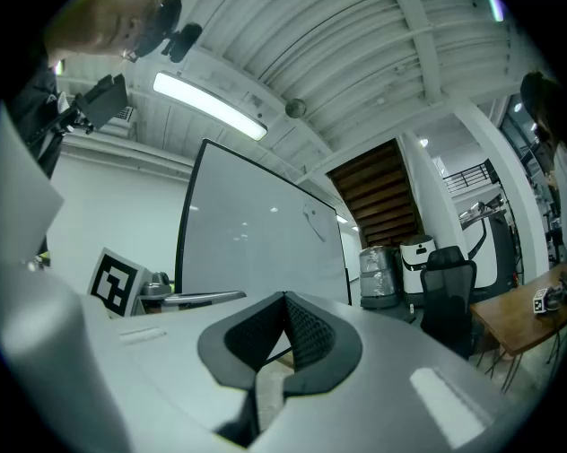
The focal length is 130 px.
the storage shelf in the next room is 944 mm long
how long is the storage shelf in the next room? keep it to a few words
944 mm long
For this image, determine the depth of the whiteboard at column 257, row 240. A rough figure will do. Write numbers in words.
twenty-one inches
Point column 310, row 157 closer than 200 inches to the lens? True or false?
true
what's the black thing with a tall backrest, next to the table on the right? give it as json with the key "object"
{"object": "office chair"}
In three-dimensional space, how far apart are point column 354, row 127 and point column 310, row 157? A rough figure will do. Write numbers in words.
thirty-two inches
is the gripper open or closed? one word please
open
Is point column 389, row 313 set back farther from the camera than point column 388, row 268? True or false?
false
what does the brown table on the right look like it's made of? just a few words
wood, by the look of it
